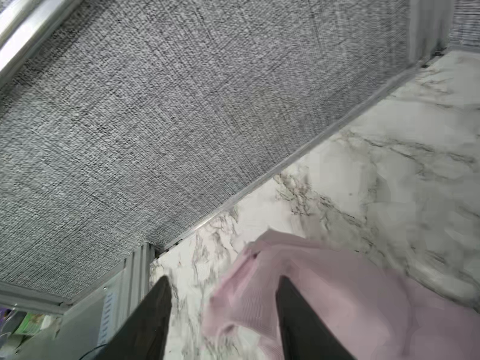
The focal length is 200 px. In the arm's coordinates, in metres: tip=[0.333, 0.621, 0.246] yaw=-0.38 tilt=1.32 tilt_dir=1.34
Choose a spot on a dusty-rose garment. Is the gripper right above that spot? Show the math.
Dusty-rose garment: pixel (404, 330)
Going straight down, the gripper lands at: (325, 351)
Gap right in the image ≈ 0.079 m
Gap up in the image ≈ 0.007 m
Image right, in the arm's axes = (cos(yaw), sin(yaw)) = (cos(-0.38), sin(-0.38)) = (0.929, -0.371)
Image up, in the arm's axes = (-sin(yaw), cos(yaw)) = (0.371, 0.929)
Move = gap right × image right + gap up × image up = 0.079 × (0.929, -0.371) + 0.007 × (0.371, 0.929) = (0.076, -0.023) m
Goal = tip + move = (0.333, 0.621) + (0.076, -0.023) = (0.409, 0.598) m
Length of the move = √(0.076² + (-0.023)²) = 0.079 m
Lined up (within 0.02 m)? 0.079 ≥ 0.02, so no
